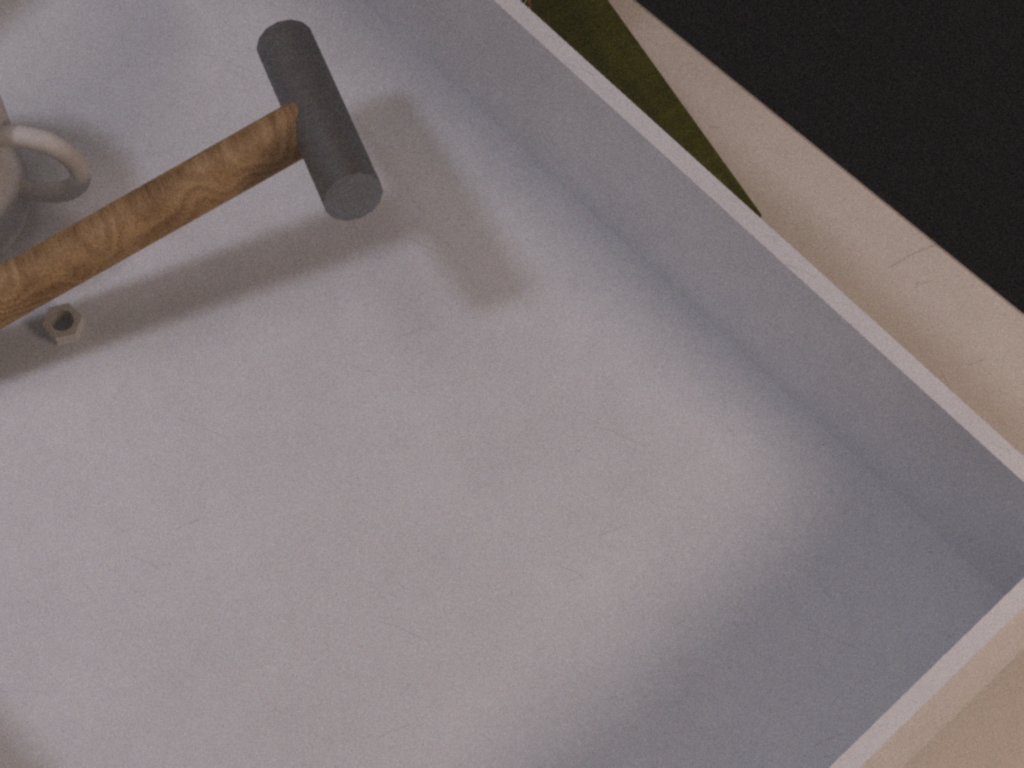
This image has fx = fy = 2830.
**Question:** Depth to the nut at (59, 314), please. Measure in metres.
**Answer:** Approximately 1.31 meters.

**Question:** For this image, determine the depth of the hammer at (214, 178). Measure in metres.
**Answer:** Approximately 1.25 meters.

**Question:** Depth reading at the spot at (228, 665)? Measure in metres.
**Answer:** Approximately 1.25 meters.

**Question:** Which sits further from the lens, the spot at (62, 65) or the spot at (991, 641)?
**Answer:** The spot at (62, 65).

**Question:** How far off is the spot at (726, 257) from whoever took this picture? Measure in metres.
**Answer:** Approximately 1.24 meters.

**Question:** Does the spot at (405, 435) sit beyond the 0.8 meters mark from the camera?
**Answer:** Yes.

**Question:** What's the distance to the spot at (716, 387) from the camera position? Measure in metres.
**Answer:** Approximately 1.30 meters.

